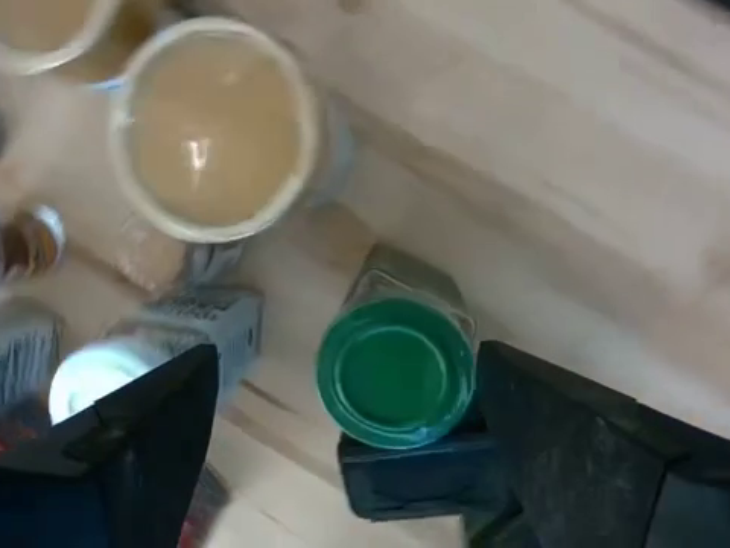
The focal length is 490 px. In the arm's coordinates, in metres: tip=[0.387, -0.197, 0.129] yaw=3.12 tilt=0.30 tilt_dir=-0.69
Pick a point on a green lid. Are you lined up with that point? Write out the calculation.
Green lid: pixel (396, 363)
Spot straight below the gripper: (367, 331)
Offset right in the picture ≈ 0.008 m
Offset up in the picture ≈ -0.009 m
Picture right, in the arm's axes = (cos(yaw), sin(yaw)) = (cos(3.12), sin(3.12)) = (-1.000, 0.022)
Picture up, in the arm's axes = (-sin(yaw), cos(yaw)) = (-0.022, -1.000)
Move = offset right × picture right + offset up × picture up = 0.008 × (-1.000, 0.022) + (-0.009) × (-0.022, -1.000) = (-0.008, 0.009) m
New position = tip + move = (0.387, -0.197) + (-0.008, 0.009) = (0.379, -0.188) m
Length of the move = √((-0.008)² + 0.009²) = 0.012 m
Lined up (within 0.02 m)? 0.012 < 0.02, so yes
